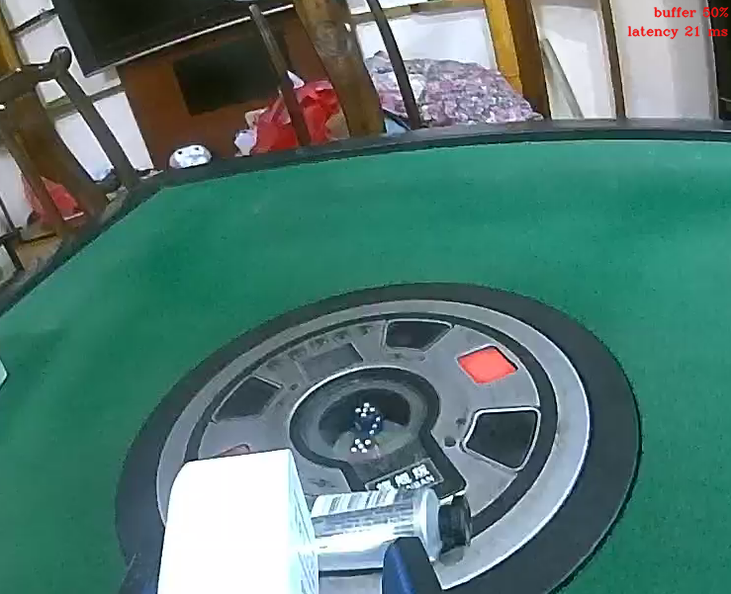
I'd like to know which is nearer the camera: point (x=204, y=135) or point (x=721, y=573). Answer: Point (x=721, y=573).
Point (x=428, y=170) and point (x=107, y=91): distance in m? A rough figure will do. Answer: 2.32 m or so.
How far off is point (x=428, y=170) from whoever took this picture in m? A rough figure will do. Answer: I'd say 0.53 m.
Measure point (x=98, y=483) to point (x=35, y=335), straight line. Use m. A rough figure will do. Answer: approx 0.22 m
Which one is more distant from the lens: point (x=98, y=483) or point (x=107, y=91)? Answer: Point (x=107, y=91) is the more distant one.
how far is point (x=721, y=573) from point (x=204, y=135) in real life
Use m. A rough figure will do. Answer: Close to 2.47 m.
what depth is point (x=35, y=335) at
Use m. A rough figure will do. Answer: Close to 0.42 m.
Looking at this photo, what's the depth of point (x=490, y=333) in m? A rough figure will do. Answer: 0.30 m or so.
